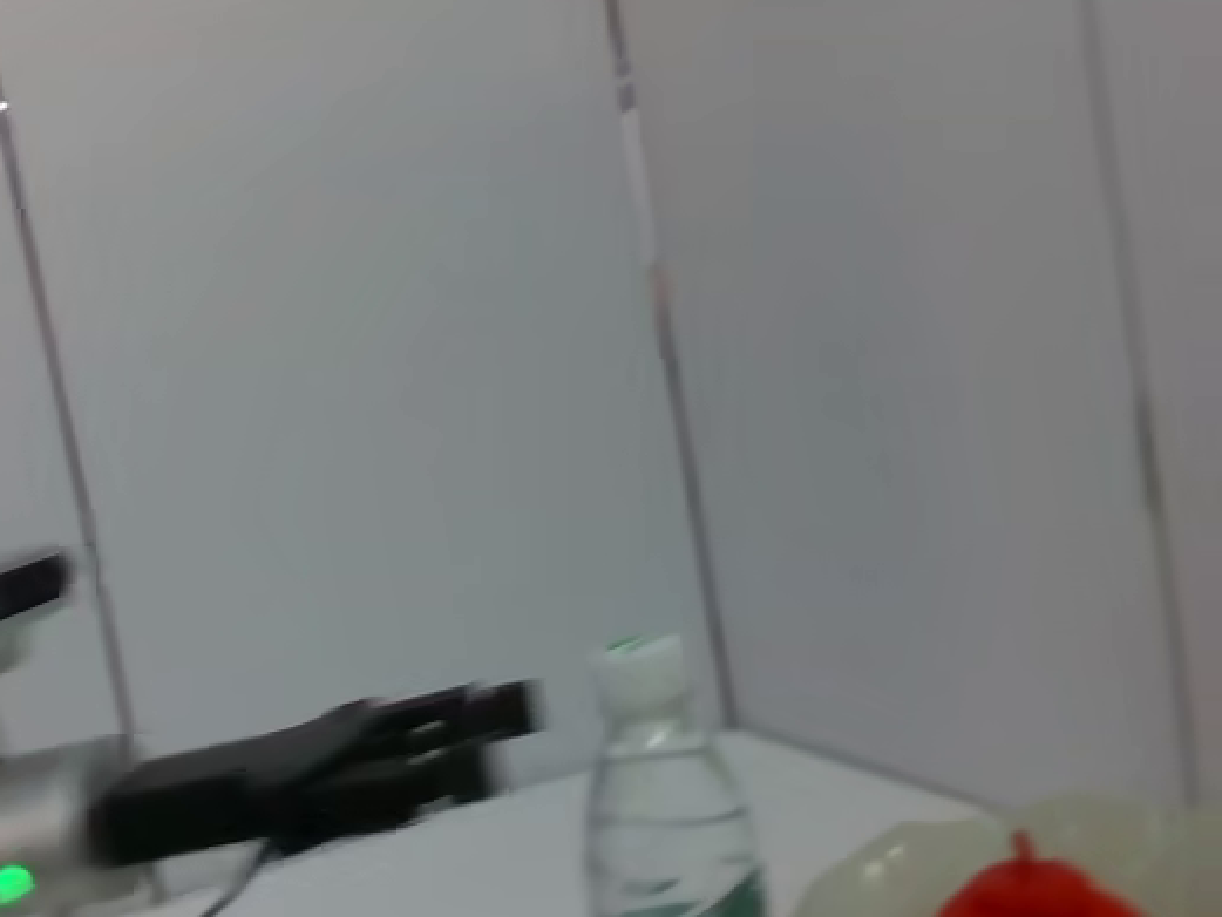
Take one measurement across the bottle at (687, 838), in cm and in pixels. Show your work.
Physical size ≈ 5.6 cm
Opposite edges: (585, 851), (752, 830)
Size in pixels = √((752 - 585)² + (851 - 830)²) = 168 px
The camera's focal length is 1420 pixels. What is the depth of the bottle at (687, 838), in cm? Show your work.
Depth = focal length × physical size / size in pixels = 1420 × 5.6 / 168 = 47.3 cm
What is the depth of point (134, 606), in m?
0.858
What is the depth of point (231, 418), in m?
0.878
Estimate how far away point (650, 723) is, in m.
0.470
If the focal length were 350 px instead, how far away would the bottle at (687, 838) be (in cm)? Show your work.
Depth = focal length × physical size / size in pixels = 350 × 5.6 / 168 = 11.7 cm
